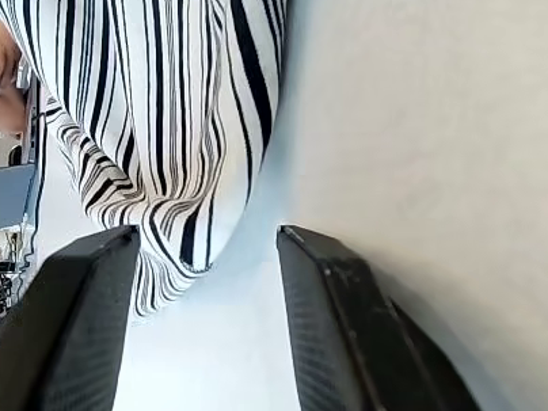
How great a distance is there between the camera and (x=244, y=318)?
0.121m

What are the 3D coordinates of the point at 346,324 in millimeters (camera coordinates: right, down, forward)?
(11, 18, 62)

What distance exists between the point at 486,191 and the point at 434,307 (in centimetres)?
2.2

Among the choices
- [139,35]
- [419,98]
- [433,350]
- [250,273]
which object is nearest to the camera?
[433,350]

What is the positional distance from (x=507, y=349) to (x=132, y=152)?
0.160 meters

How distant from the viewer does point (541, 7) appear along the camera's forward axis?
7.3 centimetres

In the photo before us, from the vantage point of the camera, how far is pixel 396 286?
84 millimetres

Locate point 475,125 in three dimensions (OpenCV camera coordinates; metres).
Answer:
(0.034, -0.014, 0.076)

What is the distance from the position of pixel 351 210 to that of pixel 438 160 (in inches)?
0.84

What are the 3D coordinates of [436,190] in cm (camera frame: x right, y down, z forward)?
(2.9, -0.3, 8.0)

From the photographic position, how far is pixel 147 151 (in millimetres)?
164

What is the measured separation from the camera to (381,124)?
0.090 meters

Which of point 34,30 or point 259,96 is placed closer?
point 259,96

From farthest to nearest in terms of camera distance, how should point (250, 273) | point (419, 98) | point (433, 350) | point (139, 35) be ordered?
point (139, 35), point (250, 273), point (419, 98), point (433, 350)

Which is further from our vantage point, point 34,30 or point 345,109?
point 34,30

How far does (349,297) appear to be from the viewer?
66mm

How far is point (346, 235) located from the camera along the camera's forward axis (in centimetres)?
9.5

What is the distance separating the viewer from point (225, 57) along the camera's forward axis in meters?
0.104

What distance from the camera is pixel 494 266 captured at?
0.238ft

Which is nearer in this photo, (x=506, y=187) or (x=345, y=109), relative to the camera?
(x=506, y=187)

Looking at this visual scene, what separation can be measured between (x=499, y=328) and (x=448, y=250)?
0.015 m
